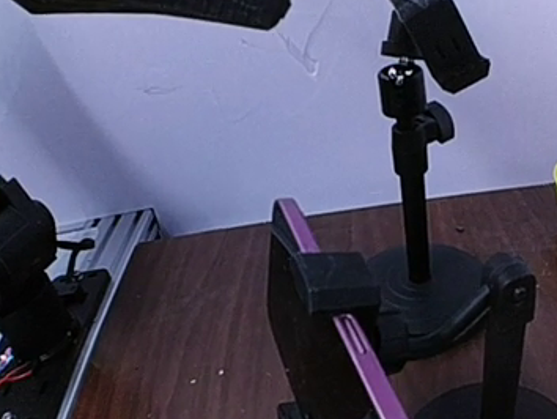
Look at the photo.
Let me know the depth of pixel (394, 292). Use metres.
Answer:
roughly 0.386 metres
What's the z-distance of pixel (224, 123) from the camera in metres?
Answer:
roughly 0.564 metres
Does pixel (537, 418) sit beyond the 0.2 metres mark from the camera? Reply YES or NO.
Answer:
YES
